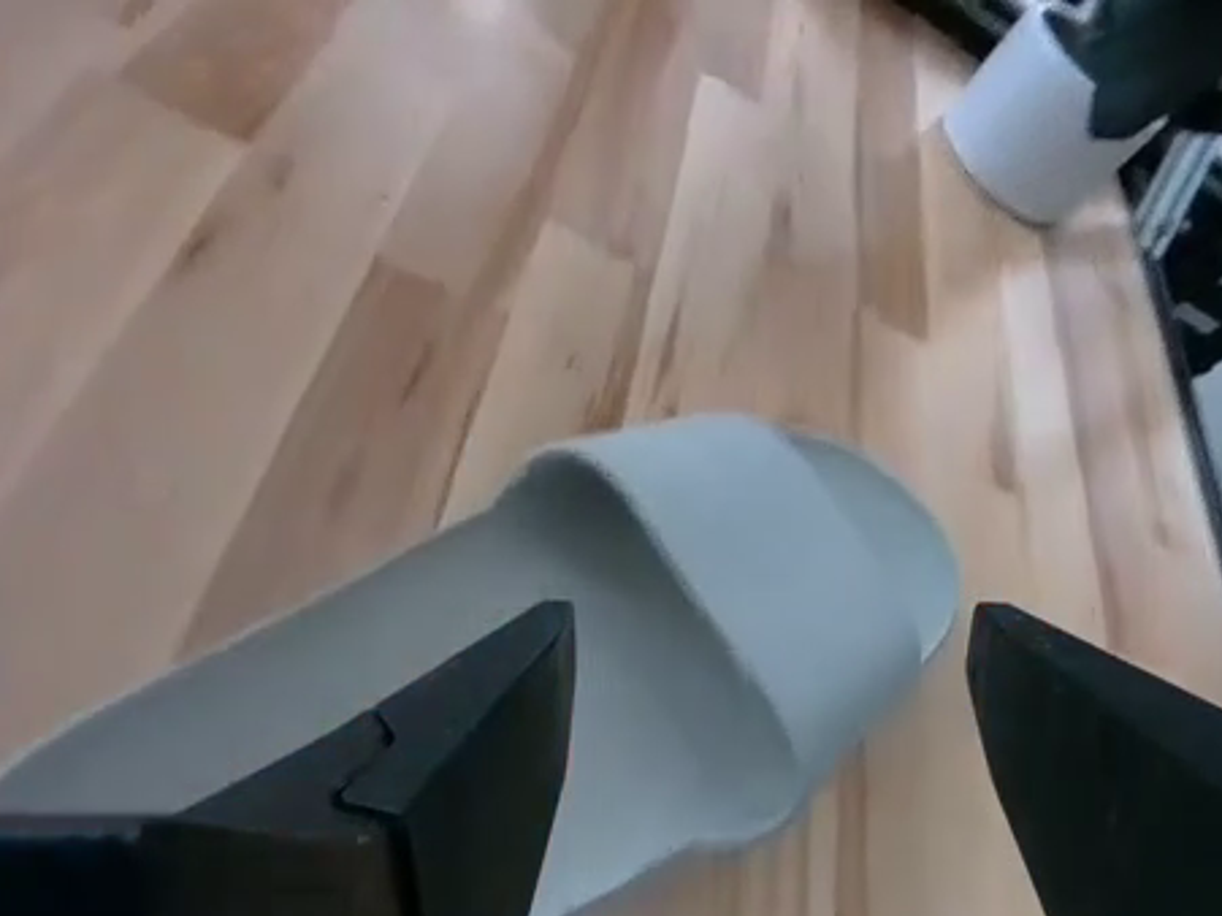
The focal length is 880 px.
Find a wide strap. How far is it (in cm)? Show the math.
Location: (778, 570)
Edges: (615, 432), (890, 701)
Size in pixels = sqrt((890 - 615)**2 + (701 - 432)**2) = 385 px
Real size ~ 9.2 cm
Distance = focal length * real size / size in pixels = 880 * 9.2 / 385 = 21.0 cm
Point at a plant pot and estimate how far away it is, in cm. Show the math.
Location: (1033, 158)
Edges: (987, 58), (1097, 189)
Size in pixels = sqrt((1097 - 987)**2 + (189 - 58)**2) = 171 px
Real size ~ 9.4 cm
Distance = focal length * real size / size in pixels = 880 * 9.4 / 171 = 48.4 cm
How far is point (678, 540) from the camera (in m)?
0.191
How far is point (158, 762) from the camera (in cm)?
17.8
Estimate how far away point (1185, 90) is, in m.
0.226
